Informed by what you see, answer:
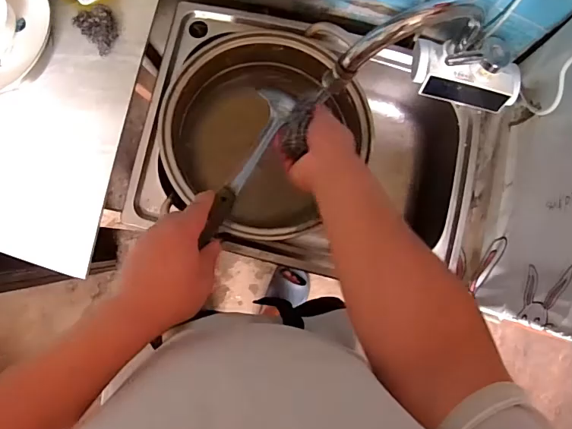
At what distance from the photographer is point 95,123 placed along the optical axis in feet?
2.083

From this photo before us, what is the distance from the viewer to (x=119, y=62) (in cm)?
64.2

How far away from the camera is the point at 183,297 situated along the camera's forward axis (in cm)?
39.0

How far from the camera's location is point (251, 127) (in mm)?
738

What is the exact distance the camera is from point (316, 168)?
1.669 feet

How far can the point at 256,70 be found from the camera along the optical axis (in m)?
0.750

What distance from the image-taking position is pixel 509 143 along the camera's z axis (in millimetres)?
700

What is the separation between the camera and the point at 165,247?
403mm
